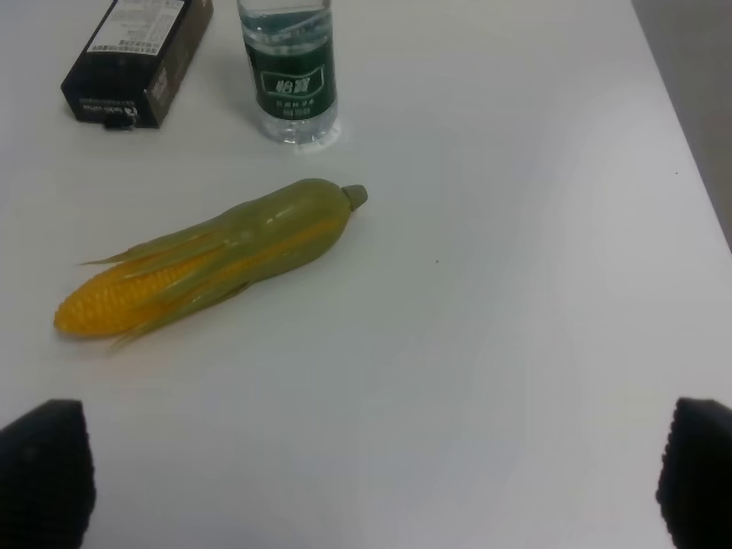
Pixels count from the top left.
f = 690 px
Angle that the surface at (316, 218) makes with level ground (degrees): 49 deg
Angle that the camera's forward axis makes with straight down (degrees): 36 deg
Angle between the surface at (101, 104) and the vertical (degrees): 0 deg
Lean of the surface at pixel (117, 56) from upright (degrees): 87 deg
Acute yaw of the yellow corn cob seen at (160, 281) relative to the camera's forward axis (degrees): 63 deg
